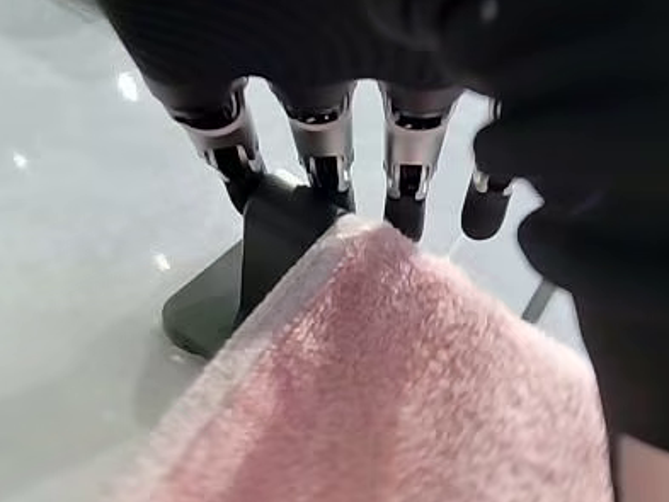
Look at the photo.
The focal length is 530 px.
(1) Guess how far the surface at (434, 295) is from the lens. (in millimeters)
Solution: Estimated at 152 millimeters.
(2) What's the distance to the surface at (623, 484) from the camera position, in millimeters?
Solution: It's 66 millimeters away.
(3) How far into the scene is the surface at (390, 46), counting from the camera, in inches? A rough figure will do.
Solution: I'd say 3 inches.
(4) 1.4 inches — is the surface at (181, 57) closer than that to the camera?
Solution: No.
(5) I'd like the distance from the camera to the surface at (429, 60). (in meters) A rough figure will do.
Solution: Its depth is about 0.08 meters.
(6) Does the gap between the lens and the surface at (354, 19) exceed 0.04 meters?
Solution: Yes.
